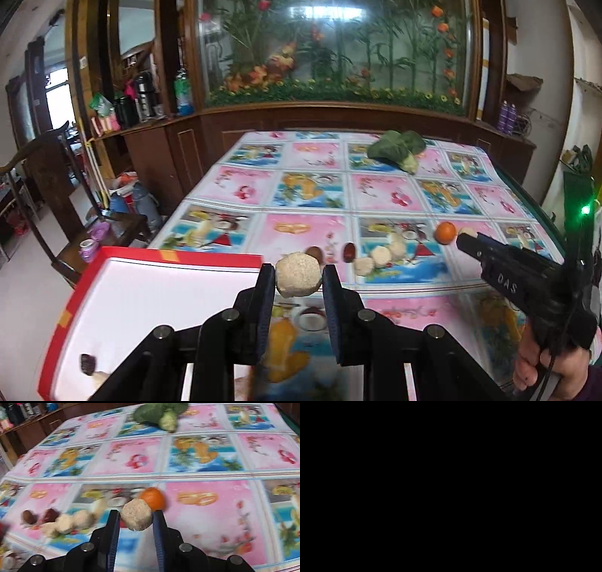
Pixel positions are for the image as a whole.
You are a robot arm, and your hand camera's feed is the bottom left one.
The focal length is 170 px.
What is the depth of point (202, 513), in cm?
18.6
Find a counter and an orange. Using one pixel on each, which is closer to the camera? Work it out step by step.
Counter: pixel (206, 468), depth ≈ 24.7 cm
Orange: pixel (152, 498), depth ≈ 18.8 cm
Compare the depths: 18.8 < 24.7
Closer to the camera: orange
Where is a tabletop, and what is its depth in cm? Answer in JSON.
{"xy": [206, 501], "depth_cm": 19.8}
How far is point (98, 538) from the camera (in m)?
0.09
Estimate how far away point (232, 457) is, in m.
0.25
